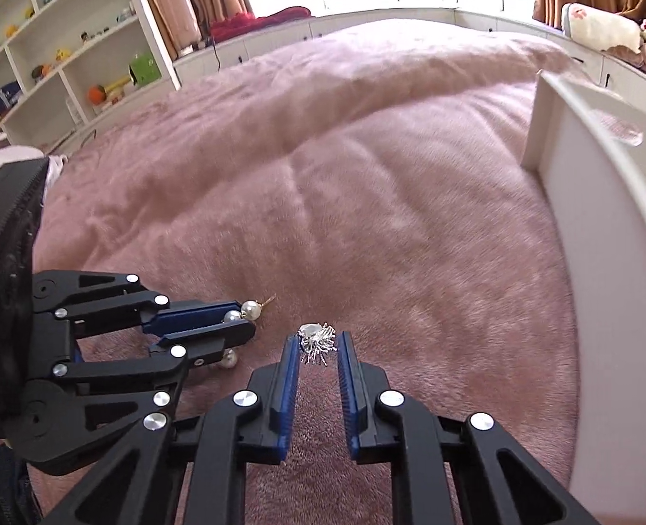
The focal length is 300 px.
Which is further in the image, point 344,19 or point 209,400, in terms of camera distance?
point 344,19

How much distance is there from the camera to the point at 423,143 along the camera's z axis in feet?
0.763

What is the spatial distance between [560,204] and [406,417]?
20.7 centimetres

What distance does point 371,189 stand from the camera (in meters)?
0.217

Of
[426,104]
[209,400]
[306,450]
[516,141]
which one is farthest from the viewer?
[426,104]

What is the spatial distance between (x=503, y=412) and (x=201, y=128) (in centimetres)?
41.4

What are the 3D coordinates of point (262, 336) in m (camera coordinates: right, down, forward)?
(-0.037, 0.045, 0.174)

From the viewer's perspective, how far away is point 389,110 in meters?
0.288

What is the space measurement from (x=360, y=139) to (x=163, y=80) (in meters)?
1.024

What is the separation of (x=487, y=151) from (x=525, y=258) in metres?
0.114

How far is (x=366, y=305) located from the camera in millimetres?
172

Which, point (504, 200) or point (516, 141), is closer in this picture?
point (504, 200)

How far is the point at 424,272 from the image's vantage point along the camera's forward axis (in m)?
0.176

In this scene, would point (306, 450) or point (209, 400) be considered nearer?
point (306, 450)

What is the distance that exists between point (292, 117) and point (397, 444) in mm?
314

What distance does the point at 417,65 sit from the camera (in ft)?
1.031

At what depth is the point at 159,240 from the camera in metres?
0.237

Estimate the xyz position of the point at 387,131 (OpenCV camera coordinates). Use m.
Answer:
(0.061, -0.122, 0.253)

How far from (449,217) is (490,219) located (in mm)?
32

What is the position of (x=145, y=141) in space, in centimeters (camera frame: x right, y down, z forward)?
(-38.0, -26.2, 51.1)

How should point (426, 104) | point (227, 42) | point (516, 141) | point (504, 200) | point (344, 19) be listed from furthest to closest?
point (344, 19) > point (227, 42) > point (426, 104) > point (516, 141) > point (504, 200)

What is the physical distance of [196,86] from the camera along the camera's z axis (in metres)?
0.729

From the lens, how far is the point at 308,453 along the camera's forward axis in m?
0.130
